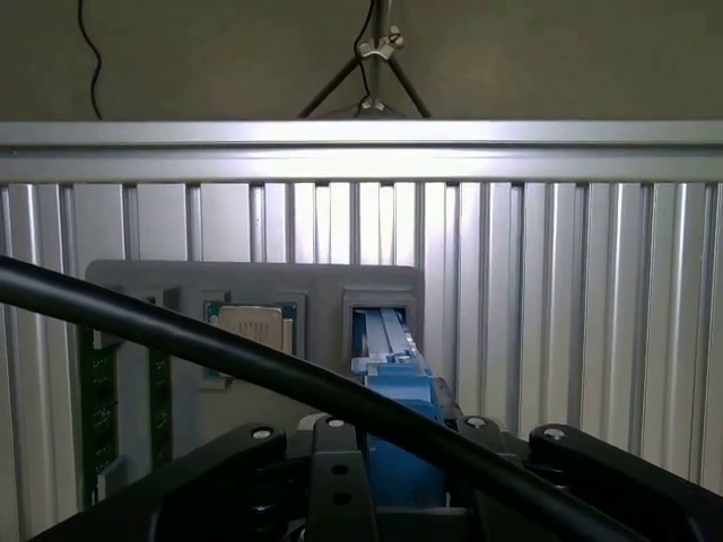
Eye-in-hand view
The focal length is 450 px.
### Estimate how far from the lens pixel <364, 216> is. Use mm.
276

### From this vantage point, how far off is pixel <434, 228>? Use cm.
27.6

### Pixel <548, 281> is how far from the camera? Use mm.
279

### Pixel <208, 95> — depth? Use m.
1.101

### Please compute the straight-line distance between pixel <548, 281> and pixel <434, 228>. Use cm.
8.0

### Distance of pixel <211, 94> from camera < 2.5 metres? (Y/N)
Y

